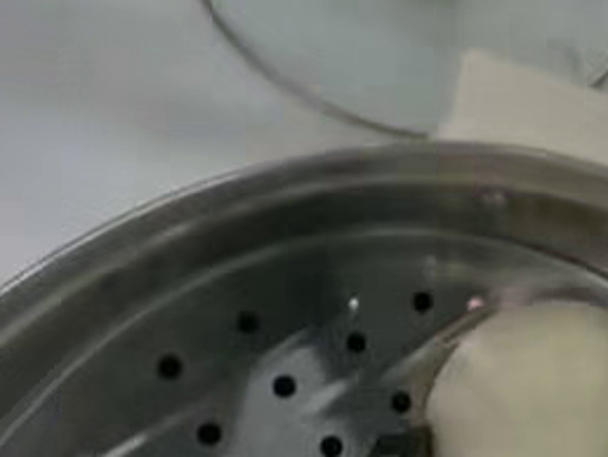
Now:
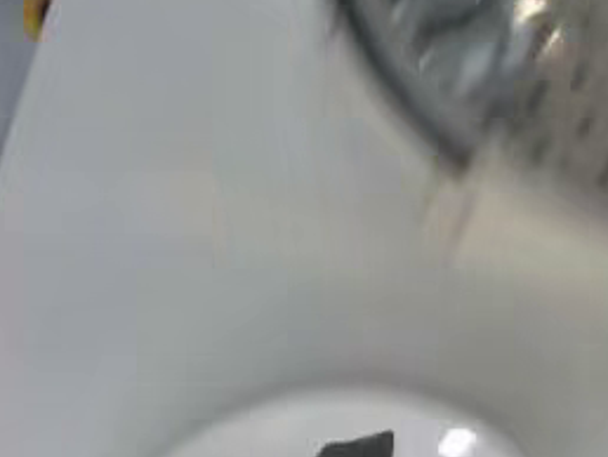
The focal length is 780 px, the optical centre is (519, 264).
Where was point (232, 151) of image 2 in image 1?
out of view
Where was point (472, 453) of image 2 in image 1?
out of view
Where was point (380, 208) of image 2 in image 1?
out of view
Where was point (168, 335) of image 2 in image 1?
out of view
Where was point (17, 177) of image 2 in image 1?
out of view
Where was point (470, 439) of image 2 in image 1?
out of view
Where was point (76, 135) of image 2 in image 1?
out of view
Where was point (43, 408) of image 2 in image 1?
out of view
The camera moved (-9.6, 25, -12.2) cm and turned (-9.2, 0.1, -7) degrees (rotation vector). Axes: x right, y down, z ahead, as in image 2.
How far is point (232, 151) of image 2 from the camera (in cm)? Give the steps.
Match in image 1: out of view, so can't triangulate
Estimated depth ≈ 46.0 cm
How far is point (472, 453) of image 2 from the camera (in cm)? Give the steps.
Match in image 1: out of view, so can't triangulate
Estimated depth ≈ 48.7 cm
